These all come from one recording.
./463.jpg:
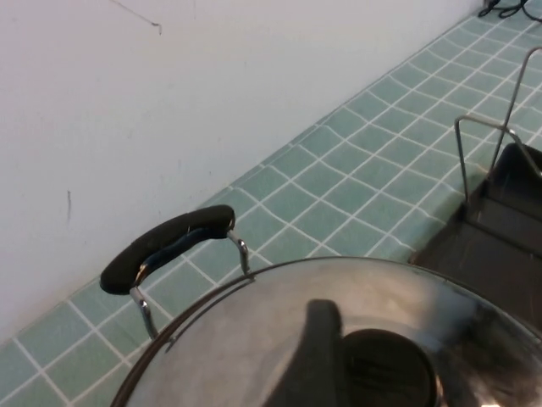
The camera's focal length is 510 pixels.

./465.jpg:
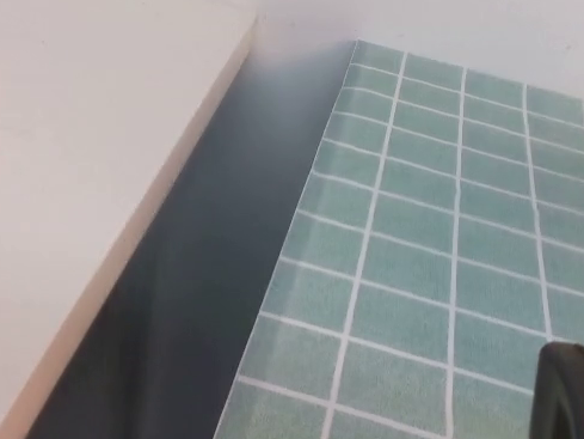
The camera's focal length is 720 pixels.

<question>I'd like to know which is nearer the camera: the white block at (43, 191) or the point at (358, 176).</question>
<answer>The white block at (43, 191).</answer>
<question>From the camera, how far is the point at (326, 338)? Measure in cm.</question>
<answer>32.2 cm.</answer>
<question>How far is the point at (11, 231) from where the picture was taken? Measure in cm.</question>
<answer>34.0 cm.</answer>
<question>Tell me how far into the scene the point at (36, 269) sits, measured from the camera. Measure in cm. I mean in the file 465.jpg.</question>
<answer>32.4 cm.</answer>
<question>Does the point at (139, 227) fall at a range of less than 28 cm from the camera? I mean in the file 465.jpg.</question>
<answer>No.</answer>
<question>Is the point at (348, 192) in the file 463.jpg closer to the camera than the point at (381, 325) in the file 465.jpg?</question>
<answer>No.</answer>
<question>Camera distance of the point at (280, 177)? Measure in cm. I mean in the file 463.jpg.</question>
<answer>51.9 cm.</answer>
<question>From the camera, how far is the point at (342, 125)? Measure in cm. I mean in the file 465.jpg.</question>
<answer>47.9 cm.</answer>
